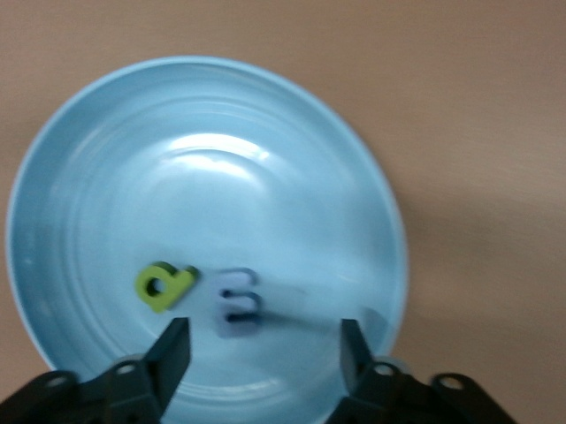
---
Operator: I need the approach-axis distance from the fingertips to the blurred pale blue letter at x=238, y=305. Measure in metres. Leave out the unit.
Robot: 0.017
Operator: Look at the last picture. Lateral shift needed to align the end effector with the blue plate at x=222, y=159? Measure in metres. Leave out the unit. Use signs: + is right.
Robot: -0.023
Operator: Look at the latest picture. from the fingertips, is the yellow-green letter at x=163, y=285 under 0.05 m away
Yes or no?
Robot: No
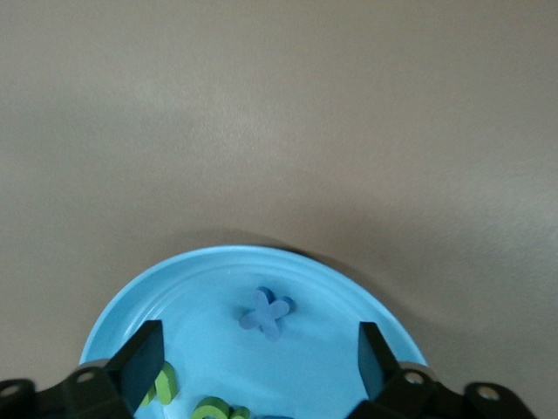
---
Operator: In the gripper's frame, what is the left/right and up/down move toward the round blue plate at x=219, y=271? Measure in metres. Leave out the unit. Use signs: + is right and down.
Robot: -0.025, -0.027
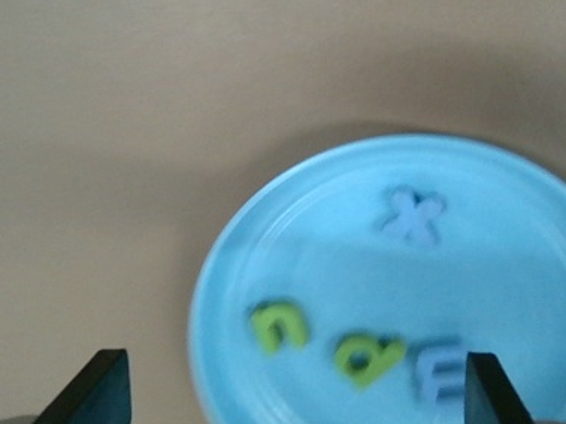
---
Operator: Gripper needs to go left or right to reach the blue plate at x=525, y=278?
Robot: right
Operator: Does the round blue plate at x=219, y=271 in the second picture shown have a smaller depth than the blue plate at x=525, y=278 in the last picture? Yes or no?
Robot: Yes
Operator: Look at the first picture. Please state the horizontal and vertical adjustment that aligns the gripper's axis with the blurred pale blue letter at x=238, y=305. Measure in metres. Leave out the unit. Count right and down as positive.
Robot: -0.015, -0.014
